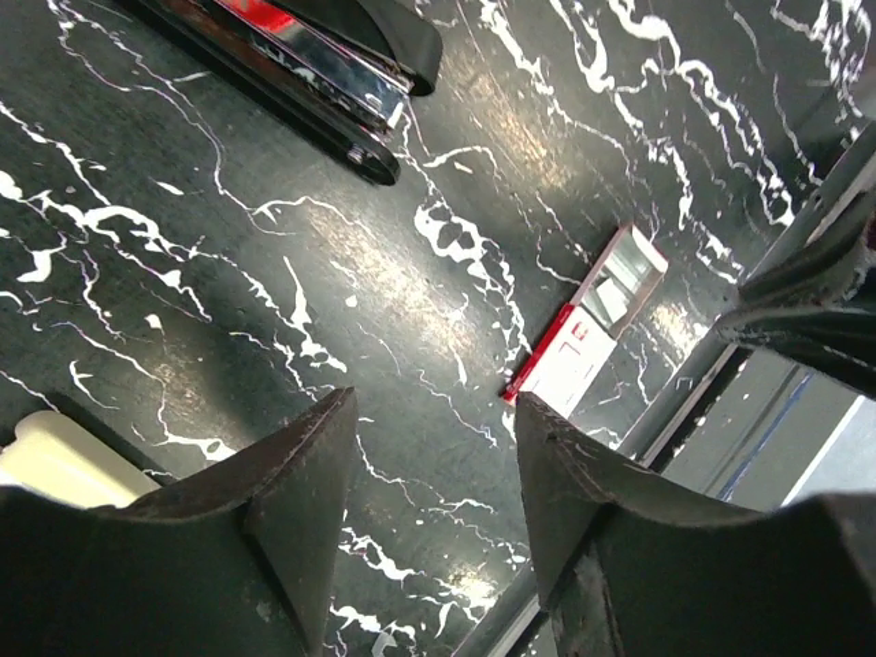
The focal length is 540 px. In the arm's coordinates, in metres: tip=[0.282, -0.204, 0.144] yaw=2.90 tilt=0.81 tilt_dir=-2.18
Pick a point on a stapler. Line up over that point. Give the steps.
Stapler: pixel (342, 62)
Spot straight below the gripper: (342, 340)
Offset right in the picture ≈ -0.005 m
Offset up in the picture ≈ 0.124 m
Picture right, in the arm's axes = (cos(yaw), sin(yaw)) = (cos(2.90), sin(2.90)) = (-0.971, 0.239)
Picture up, in the arm's axes = (-sin(yaw), cos(yaw)) = (-0.239, -0.971)
Move = offset right × picture right + offset up × picture up = -0.005 × (-0.971, 0.239) + 0.124 × (-0.239, -0.971) = (-0.025, -0.122) m
New position = tip + move = (0.282, -0.204) + (-0.025, -0.122) = (0.257, -0.326) m
Distance to move = √((-0.025)² + (-0.122)²) = 0.125 m
Lined up before the move (within 0.02 m)? 0.125 ≥ 0.02, so no
